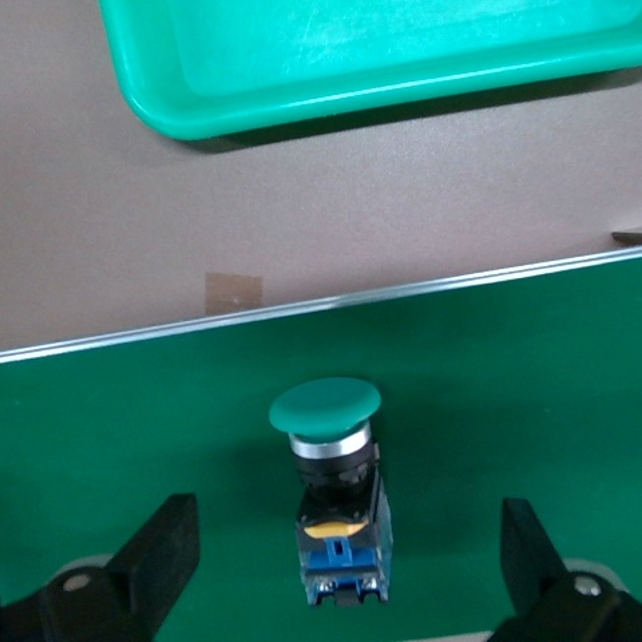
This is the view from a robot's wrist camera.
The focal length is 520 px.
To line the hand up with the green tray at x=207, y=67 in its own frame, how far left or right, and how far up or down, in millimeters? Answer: 72 millimeters to the left; 169 millimeters up
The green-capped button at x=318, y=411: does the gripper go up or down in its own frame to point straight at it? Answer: up
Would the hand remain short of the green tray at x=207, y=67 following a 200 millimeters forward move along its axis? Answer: no
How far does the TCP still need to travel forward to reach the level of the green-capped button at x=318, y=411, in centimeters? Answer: 1.7 centimeters
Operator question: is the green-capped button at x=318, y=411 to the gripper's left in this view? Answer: yes
